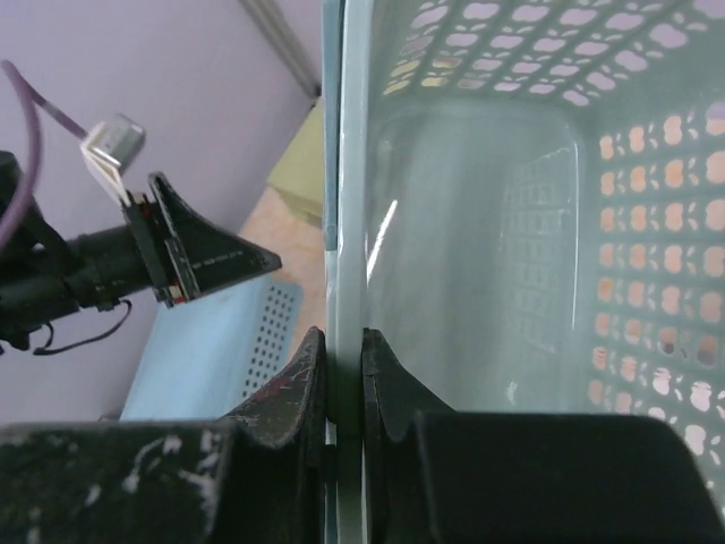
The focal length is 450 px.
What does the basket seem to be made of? It seems to be made of plastic.
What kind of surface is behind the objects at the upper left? A plain, pale lilac-grey surface
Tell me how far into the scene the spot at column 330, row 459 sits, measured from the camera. It's roughly 111 millimetres from the lens.
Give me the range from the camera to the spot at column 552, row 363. The camera is 288 millimetres from the spot at column 552, row 363.
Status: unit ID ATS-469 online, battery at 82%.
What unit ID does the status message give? The unit ID is ATS-469.
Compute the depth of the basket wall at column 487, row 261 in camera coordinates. Its depth is about 284 millimetres.
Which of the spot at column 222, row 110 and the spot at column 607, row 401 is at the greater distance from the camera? The spot at column 222, row 110 is the farther one.
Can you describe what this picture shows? A black gripper is closed around the rim of a pale green plastic basket with holes in its side, while another black robotic gripper with a cable is visible on the left.
